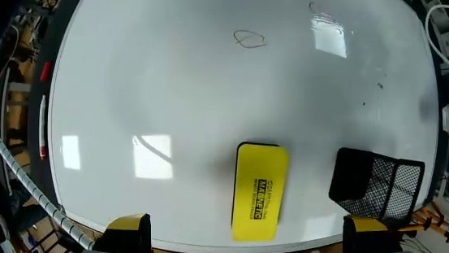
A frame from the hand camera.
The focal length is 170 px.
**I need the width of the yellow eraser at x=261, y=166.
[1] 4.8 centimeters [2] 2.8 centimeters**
1

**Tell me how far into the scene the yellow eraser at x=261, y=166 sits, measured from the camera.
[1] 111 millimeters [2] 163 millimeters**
2

